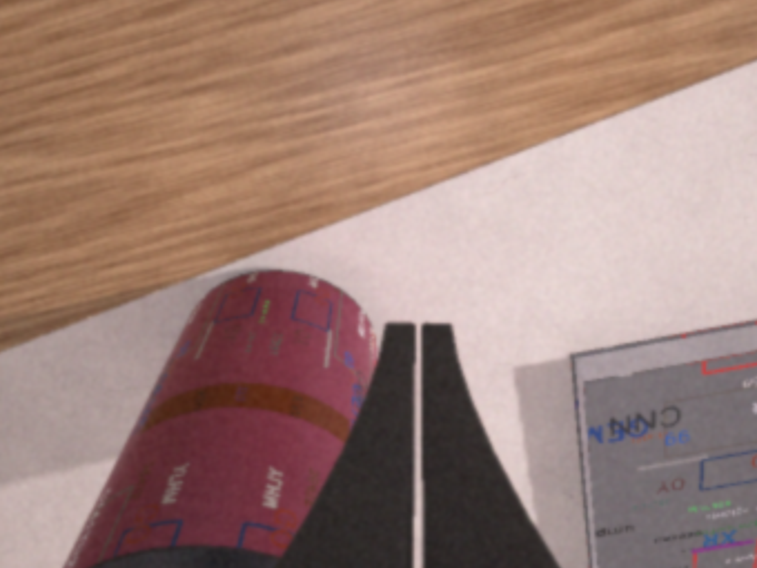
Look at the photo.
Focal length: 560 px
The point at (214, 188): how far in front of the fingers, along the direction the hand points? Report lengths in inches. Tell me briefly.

3.8 inches along the approach axis.

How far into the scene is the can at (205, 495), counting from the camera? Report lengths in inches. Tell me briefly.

Approximately 4.7 inches.

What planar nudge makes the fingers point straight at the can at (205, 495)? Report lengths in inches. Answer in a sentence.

It needs 1.8 inches left and 1.8 inches down.

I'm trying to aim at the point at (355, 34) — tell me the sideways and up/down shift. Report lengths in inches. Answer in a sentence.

Slide 0.8 inches left and 1.5 inches up.

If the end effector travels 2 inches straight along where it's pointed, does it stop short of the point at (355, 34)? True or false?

true

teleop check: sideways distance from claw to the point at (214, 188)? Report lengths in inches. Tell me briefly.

Should be 2.8 inches left.

